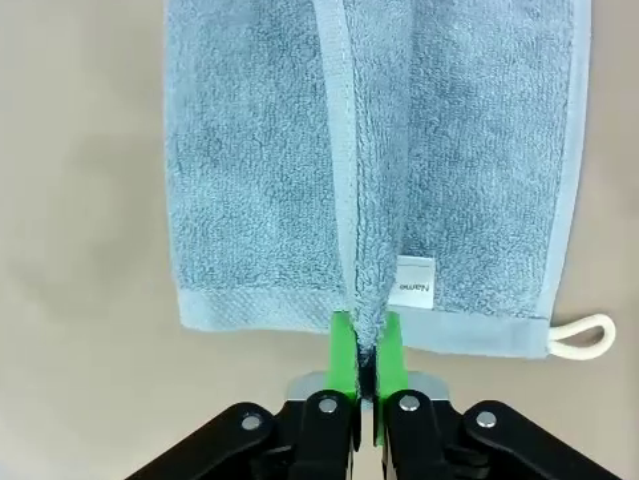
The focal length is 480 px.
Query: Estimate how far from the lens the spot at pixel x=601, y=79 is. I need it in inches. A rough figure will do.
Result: ~6 inches
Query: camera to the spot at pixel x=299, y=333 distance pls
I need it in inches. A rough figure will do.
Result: ~9 inches
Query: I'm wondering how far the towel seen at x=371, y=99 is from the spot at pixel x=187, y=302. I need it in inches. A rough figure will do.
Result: ~6 inches
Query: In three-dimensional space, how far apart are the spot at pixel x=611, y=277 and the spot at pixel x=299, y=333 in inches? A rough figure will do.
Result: ~6 inches
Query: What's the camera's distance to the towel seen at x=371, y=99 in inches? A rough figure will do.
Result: ~5 inches
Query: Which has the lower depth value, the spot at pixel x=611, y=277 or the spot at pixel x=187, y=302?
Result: The spot at pixel x=611, y=277
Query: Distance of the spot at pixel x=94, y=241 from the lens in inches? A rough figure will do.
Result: ~10 inches
